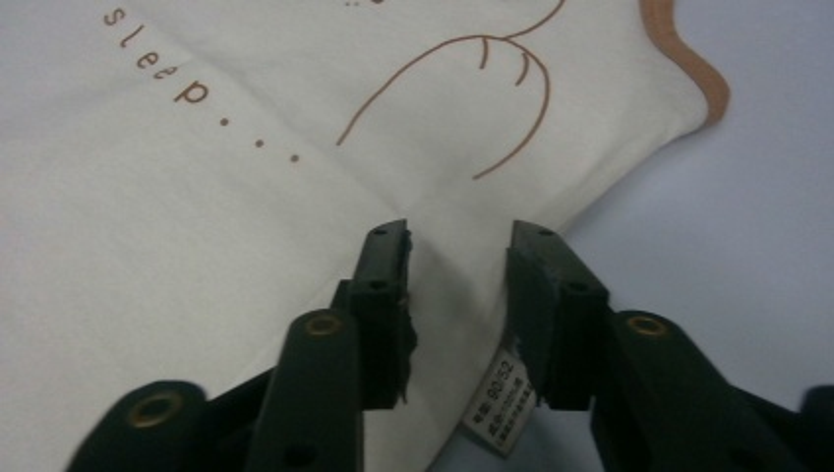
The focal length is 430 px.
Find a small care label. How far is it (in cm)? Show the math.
Location: (502, 392)
Edge pixels: (479, 389), (527, 416)
Span in pixels = √((527 - 479)² + (416 - 389)²) = 55 px
True span ≈ 1.2 cm
Distance = focal length · true span / span in pixels = 430 · 1.2 / 55 = 9.4 cm
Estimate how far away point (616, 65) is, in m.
0.141
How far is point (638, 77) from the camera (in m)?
0.138
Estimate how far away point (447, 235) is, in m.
0.105
